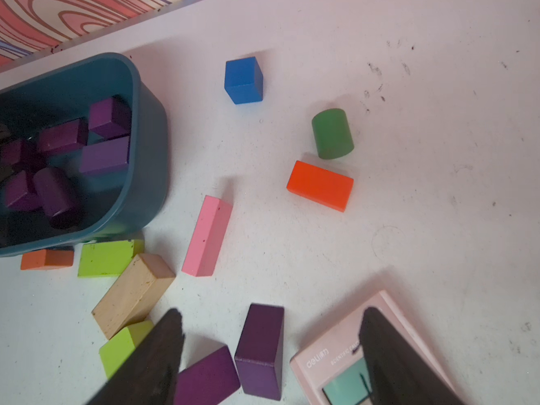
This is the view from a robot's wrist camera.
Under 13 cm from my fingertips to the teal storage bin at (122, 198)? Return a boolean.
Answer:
False
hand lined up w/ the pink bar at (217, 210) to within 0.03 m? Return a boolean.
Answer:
False
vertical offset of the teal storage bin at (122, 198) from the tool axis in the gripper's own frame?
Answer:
Go 1.0 in down.
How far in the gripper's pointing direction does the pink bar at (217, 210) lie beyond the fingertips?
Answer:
Close to 5.1 in.
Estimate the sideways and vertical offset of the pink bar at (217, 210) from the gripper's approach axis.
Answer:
Shift 1.8 in left and 1.7 in down.
